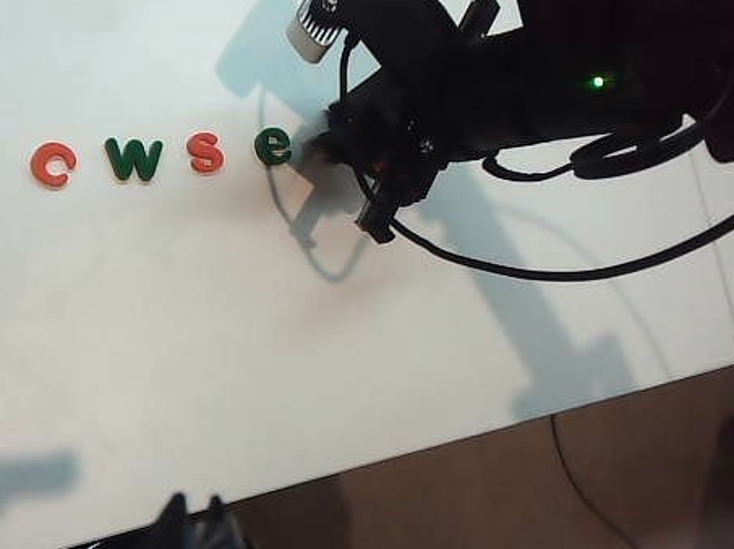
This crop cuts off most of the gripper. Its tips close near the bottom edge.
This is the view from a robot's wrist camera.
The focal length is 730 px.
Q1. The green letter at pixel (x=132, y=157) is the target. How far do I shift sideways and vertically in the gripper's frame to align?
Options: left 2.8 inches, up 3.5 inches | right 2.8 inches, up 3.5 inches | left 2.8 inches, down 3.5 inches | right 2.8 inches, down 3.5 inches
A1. left 2.8 inches, down 3.5 inches

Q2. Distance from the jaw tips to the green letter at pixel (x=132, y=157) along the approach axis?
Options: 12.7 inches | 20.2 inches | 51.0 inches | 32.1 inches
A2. 12.7 inches

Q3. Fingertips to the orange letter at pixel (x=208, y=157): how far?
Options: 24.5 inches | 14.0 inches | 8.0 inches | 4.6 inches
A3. 14.0 inches

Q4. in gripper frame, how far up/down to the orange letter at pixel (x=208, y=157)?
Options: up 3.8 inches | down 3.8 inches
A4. down 3.8 inches

